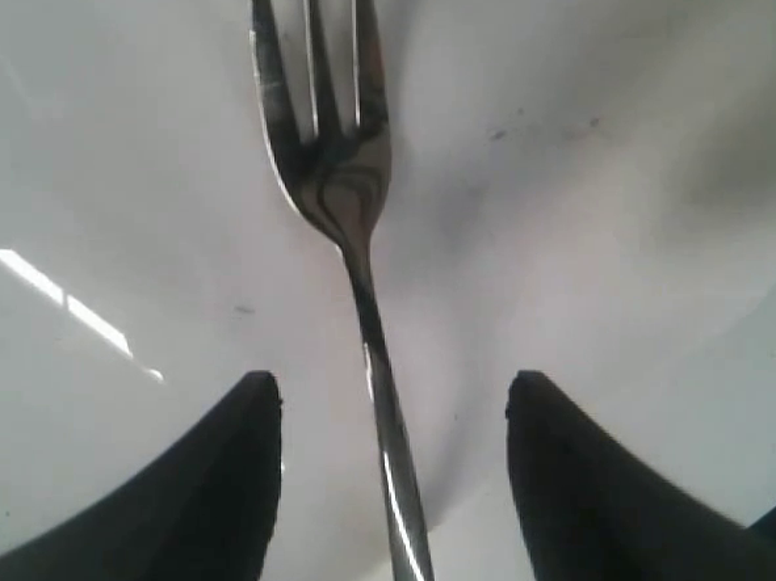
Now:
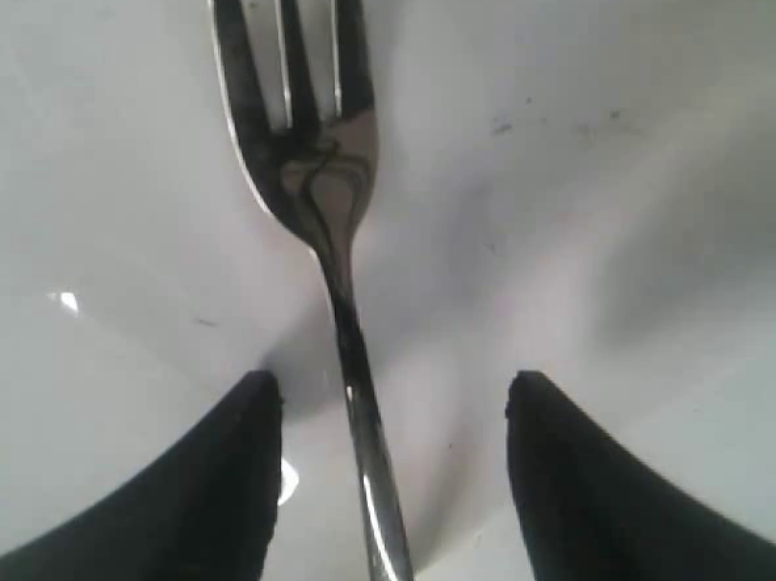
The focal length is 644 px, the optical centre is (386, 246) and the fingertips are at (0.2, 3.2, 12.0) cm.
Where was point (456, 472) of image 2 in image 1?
[462, 439]
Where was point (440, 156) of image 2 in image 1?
[444, 162]
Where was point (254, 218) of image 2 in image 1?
[283, 217]
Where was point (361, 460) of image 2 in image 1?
[381, 439]
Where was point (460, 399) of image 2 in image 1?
[464, 374]
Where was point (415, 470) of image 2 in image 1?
[426, 438]
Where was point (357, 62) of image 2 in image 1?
[374, 85]
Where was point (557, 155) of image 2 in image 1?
[545, 158]
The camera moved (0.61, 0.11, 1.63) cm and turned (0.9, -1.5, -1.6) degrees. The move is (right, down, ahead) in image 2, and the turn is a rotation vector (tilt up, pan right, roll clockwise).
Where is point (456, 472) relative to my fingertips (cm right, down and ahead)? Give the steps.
Same point in image 1: (462, 439)
Lens distortion: small
Without the rotation = (462, 439) rotated by (-0.9, 1.5, 1.6) degrees = (474, 453)
Shift in y = 453 − 472 = -19 px
Pixels from centre = 453 − 246 = 207 px
Depth = (focal length × move down − pixels from centre × move ahead) / shift = (644 × 0.11 − 207 × 1.63) / (-19) = (70.84 − 337.41) / (-19) = -266.57 / (-19) = 14.0 cm
Right of the camera = (x − centre x) × depth / focal length = (456 − 386) × 14.0 / 644 = 1.5 cm
Down from the camera = (y − centre y) × depth / focal length = (472 − 246) × 14.0 / 644 = 4.9 cm
Offset = (right, down, depth) − fingertips = (1.5, 4.9, 14.0) − (0.2, 3.2, 12.0) = (1.3, 1.7, 2.0) cm
Is that point where the fingertips would close? no
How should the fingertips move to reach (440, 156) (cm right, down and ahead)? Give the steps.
Same point in image 1: (444, 162)
Lens distortion: small
Without the rotation = (444, 162) rotated by (-0.9, 1.5, 1.6) degrees = (463, 174)
Shift in x = 463 − 440 = 23 px
Pixels from centre = 463 − 386 = 77 px
Depth = (focal length × move right − pixels from centre × move ahead) / shift = (644 × 0.61 − 77 × 1.63) / 23 = (392.84 − 125.51) / 23 = 267.33 / 23 = 11.6 cm
Right of the camera = (x − centre x) × depth / focal length = (440 − 386) × 11.6 / 644 = 1.0 cm
Down from the camera = (y − centre y) × depth / focal length = (156 − 246) × 11.6 / 644 = -1.6 cm
Offset = (right, down, depth) − fingertips = (1.0, -1.6, 11.6) − (0.2, 3.2, 12.0) = (0.8, -4.8, -0.4) cm
Is that point where the fingertips would close? no
